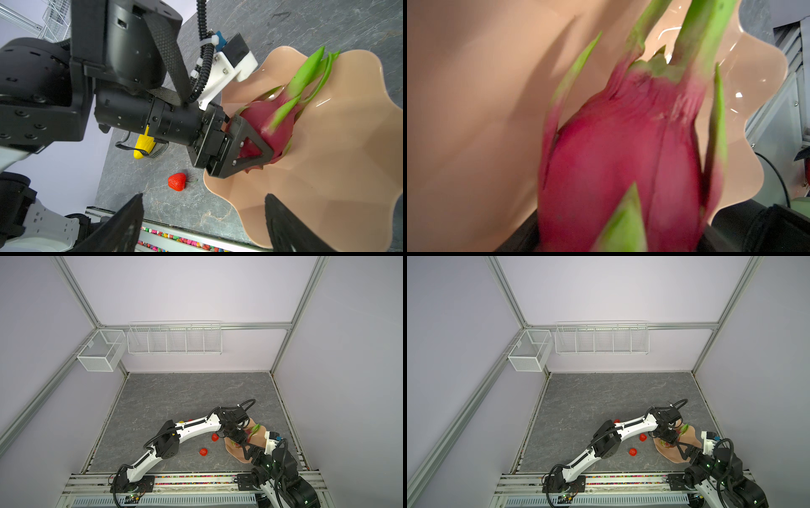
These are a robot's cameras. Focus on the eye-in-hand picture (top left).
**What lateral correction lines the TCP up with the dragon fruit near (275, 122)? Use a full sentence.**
The arm's lateral step to align the jaws with the dragon fruit near (275, 122) is 88mm right.

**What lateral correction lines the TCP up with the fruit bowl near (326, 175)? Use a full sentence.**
The arm's lateral step to align the jaws with the fruit bowl near (326, 175) is 158mm right.

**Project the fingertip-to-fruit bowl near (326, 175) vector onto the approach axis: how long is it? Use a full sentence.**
Along the tool axis, the fruit bowl near (326, 175) sits beyond the tool tip by 67mm.

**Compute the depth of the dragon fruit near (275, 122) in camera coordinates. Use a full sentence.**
The estimated depth of the dragon fruit near (275, 122) from the camera is 170mm.

